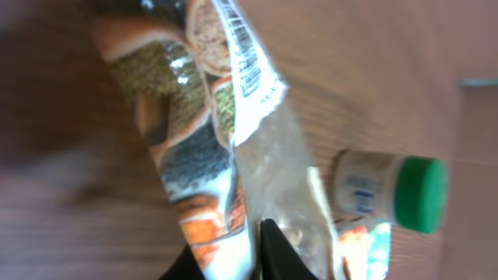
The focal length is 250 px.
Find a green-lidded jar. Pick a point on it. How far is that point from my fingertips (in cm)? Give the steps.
Where the fingertips would meet: pixel (246, 231), depth: about 9.5 cm
Green-lidded jar: pixel (390, 185), depth: about 21.3 cm
Ahead = object depth - fingertip depth = 21.3 - 9.5 = 11.8 cm
Right of the fingertips: about 12.2 cm
Down from the fingertips: about 0.5 cm
Distance = sqrt(ahead^2 + right^2 + down^2) = sqrt(11.8^2 + 12.2^2 + 0.5^2) = 17.0 cm
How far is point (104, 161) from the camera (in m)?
0.123
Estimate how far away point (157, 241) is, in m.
0.143
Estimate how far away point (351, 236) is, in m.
0.241
